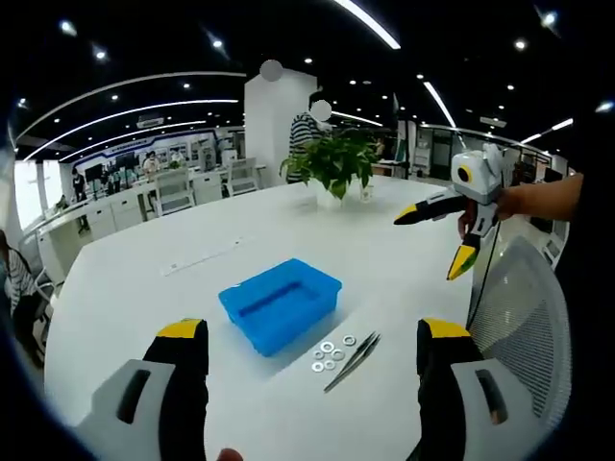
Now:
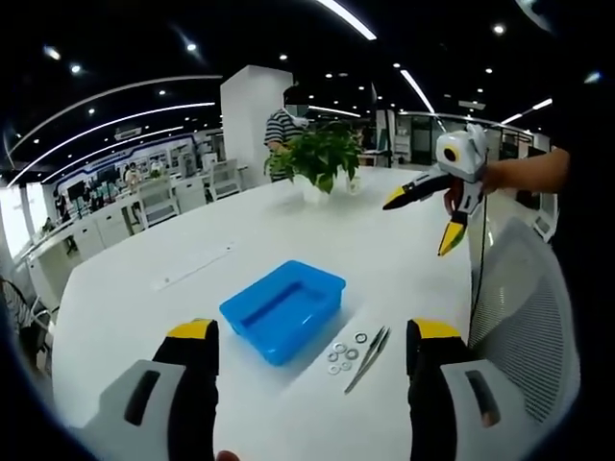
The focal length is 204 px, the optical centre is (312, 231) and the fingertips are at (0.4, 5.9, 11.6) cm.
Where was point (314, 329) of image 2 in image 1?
[306, 327]
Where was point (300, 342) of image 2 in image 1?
[290, 337]
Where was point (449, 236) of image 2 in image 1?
[459, 260]
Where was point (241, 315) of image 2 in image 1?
[239, 305]
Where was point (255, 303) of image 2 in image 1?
[253, 296]
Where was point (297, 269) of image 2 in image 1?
[298, 267]
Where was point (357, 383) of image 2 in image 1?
[339, 383]
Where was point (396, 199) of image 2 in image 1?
[407, 215]
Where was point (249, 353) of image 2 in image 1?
[242, 342]
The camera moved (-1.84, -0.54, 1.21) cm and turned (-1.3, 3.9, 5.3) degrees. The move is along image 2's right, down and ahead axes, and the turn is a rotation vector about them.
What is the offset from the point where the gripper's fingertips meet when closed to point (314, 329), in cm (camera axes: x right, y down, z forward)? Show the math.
Same point in image 1: (306, 327)
Lens distortion: small
Without the rotation = (306, 327) rotated by (1.3, -3.9, -5.3) degrees = (301, 322)
Parallax in x = 301 − 314 = -13 px
Pixels from centre = 301 − 312 = -11 px
Depth = (focal length × move right − pixels from centre × move ahead) ÷ parallax = (204 × (-1.84) − (-11) × 1.21) ÷ (-13) = (-375.36 − (-13.31)) ÷ (-13) = -362.05 ÷ (-13) = 27.9 cm
Right of the camera ≈ 0.4 cm
Down from the camera ≈ 14.7 cm
Offset = (right, down, depth) − fingertips = (0.4, 14.7, 27.9) − (0.4, 5.9, 11.6) = (0.0, 8.8, 16.3) cm
Between the fingers? no
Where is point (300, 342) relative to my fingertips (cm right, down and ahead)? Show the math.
Same point in image 1: (290, 337)
Lens distortion: large, but it mostly cancels out here
Without the rotation = (290, 337) rotated by (1.3, -3.9, -5.3) degrees = (286, 334)
Parallax in x = 286 − 300 = -14 px
Pixels from centre = 286 − 312 = -26 px
Depth = (focal length × move right − pixels from centre × move ahead) ÷ parallax = (204 × (-1.84) − (-26) × 1.21) ÷ (-14) = (-375.36 − (-31.46)) ÷ (-14) = -343.9 ÷ (-14) = 24.6 cm
Right of the camera ≈ -1.6 cm
Down from the camera ≈ 15.0 cm
Offset = (right, down, depth) − fingertips = (-1.6, 15.0, 24.6) − (0.4, 5.9, 11.6) = (-2.0, 9.1, 13.0) cm
Between the fingers? no
